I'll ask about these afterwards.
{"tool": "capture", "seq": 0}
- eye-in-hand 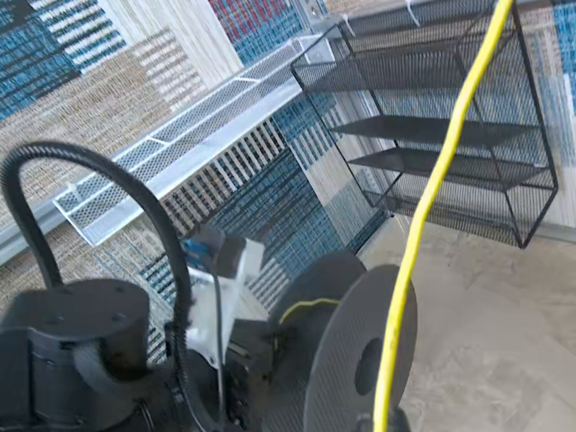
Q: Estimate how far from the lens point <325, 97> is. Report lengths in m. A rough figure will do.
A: 0.83 meters
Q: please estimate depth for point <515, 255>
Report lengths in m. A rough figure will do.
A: 0.62 meters
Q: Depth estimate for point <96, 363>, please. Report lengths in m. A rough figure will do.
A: 0.24 meters
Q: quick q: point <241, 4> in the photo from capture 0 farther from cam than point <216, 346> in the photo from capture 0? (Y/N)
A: Y
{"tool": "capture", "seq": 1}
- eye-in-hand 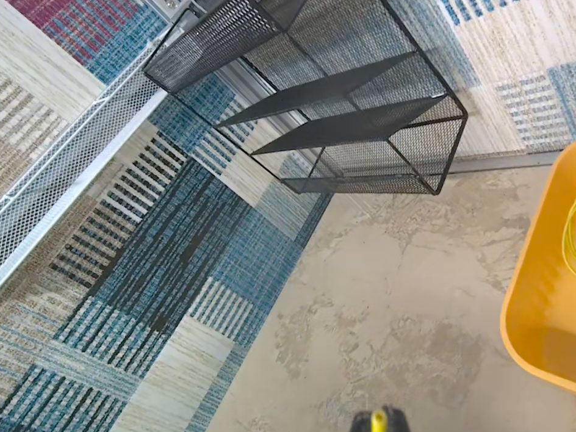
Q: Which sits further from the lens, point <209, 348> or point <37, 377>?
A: point <209, 348>
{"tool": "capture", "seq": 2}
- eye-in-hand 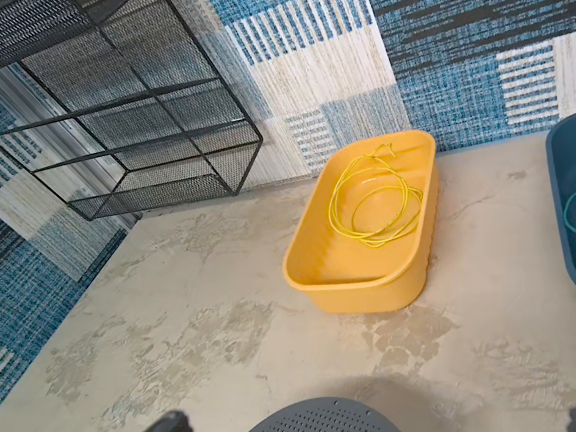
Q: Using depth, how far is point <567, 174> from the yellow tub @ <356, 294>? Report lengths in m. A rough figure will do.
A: 0.27 meters
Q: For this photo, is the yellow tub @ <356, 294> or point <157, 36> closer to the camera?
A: the yellow tub @ <356, 294>
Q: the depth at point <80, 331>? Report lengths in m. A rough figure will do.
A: 0.73 meters
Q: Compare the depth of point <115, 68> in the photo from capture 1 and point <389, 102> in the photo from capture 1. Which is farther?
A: point <115, 68> in the photo from capture 1
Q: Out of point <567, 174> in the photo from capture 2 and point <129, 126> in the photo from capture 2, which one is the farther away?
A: point <129, 126> in the photo from capture 2
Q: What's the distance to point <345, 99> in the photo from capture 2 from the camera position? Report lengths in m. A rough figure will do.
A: 0.62 meters
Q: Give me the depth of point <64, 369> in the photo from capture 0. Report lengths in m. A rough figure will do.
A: 0.24 meters
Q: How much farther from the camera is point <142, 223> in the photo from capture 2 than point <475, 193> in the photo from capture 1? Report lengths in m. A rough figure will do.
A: 0.37 meters
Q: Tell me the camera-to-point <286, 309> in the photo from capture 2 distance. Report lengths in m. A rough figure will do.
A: 0.53 meters
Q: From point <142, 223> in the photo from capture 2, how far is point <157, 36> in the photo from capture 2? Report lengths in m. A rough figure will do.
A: 0.37 meters
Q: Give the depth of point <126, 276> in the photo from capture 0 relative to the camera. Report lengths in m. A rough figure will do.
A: 0.70 meters
